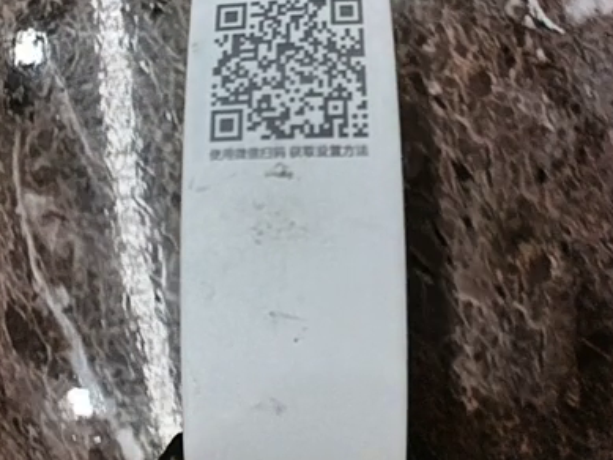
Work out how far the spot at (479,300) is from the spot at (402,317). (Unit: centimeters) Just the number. 3
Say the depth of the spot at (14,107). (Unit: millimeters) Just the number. 108
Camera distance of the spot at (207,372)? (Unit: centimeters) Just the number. 8
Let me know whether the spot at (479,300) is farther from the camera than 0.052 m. Yes.
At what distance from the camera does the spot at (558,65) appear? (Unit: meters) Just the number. 0.10
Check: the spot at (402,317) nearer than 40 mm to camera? No.
